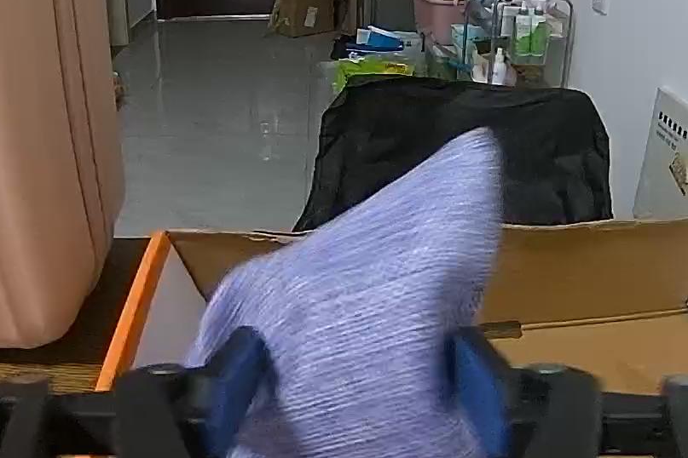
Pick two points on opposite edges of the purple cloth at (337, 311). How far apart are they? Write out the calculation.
Actual size ≈ 6.5 cm
Endpoints: (212, 299), (471, 324)
Size in pixels = √((471 − 212)² + (324 − 299)²) = 260 px
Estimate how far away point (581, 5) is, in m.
1.748
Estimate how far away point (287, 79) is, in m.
3.261
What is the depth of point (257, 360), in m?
0.134
